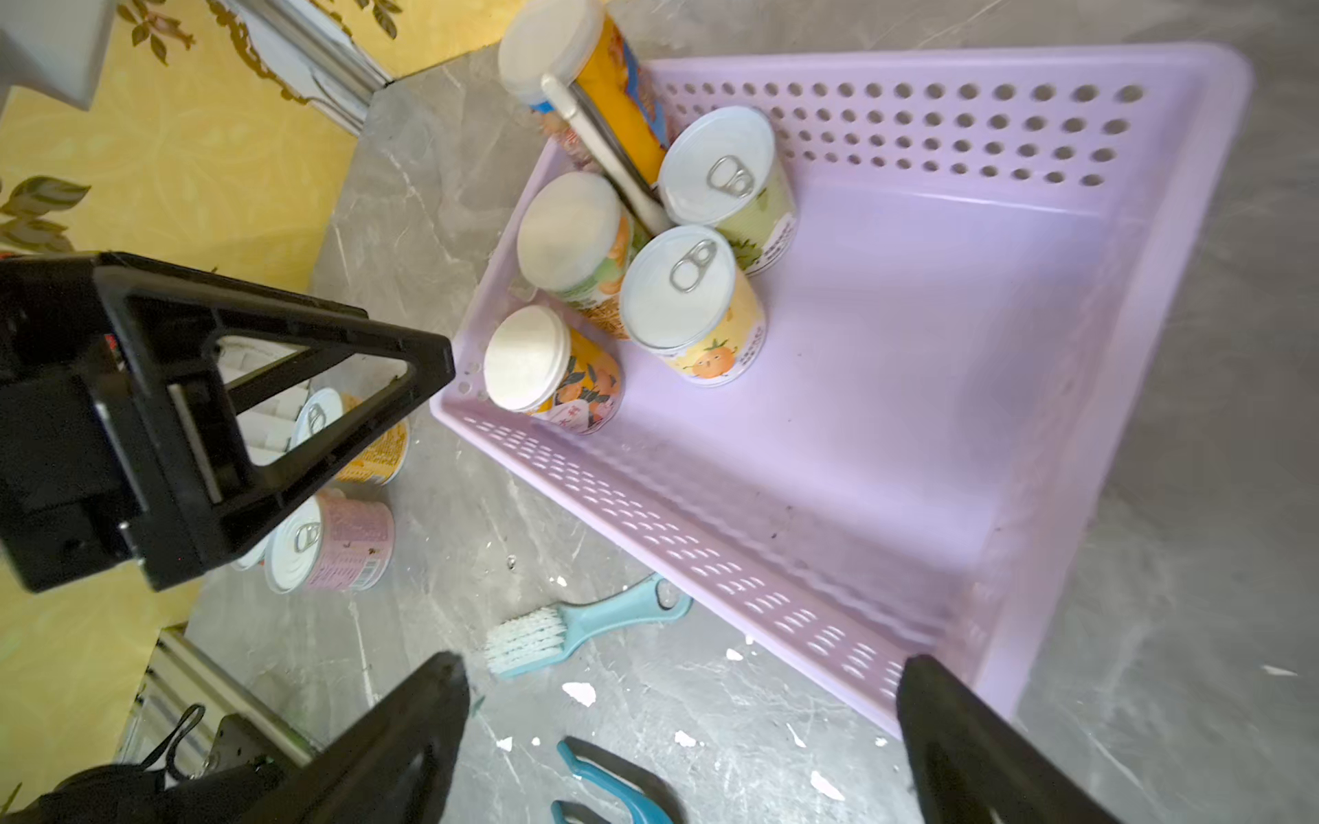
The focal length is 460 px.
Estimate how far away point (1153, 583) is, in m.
0.200
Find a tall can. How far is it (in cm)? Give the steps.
Pixel: (693, 313)
Edges: (652, 241), (729, 380)
Size in the image = sqrt((729 - 652)^2 + (380 - 241)^2) = 159 px
True size: about 9.5 cm
Depth = focal length * true size / size in the image = 460 * 9.5 / 159 = 27.5 cm
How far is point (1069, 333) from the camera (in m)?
0.234
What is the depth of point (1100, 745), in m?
0.196
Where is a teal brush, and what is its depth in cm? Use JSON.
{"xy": [538, 639], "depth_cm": 31.5}
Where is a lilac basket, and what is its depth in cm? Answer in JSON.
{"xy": [863, 496], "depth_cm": 25.8}
